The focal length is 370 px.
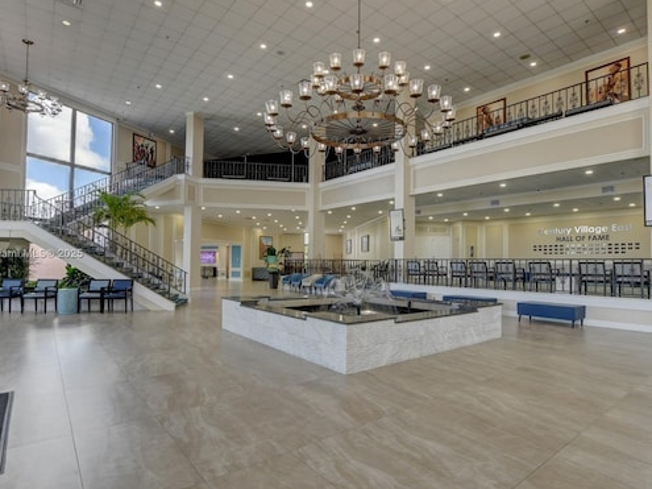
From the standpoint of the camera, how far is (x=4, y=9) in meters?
8.86

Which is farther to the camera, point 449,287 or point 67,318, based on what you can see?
point 449,287

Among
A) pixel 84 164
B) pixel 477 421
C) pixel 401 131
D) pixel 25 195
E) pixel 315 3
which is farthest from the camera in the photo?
pixel 84 164

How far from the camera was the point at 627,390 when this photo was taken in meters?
3.58

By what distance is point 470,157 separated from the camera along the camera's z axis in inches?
400

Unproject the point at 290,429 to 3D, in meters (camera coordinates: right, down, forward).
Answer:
(-0.27, 1.41, 2.78)

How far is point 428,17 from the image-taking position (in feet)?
28.1

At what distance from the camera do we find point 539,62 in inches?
411

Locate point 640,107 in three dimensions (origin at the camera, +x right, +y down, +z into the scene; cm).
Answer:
(625, -271, 722)

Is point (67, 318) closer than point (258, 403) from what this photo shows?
No

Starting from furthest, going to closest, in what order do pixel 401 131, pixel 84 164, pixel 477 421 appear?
1. pixel 84 164
2. pixel 401 131
3. pixel 477 421

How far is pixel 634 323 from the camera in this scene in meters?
6.79

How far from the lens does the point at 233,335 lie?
619cm

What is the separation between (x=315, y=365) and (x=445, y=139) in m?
10.1

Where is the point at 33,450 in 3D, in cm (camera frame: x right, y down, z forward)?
(-198, 140, 252)

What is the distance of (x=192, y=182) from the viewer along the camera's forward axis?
1449cm

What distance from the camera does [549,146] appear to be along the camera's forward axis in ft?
28.2

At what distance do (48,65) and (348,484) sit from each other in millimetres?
14167

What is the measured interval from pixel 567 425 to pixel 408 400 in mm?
1255

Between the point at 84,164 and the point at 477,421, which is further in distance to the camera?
the point at 84,164

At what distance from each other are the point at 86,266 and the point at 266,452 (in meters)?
9.55

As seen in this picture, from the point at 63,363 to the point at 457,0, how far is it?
964 centimetres

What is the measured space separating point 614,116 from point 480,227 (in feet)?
32.3
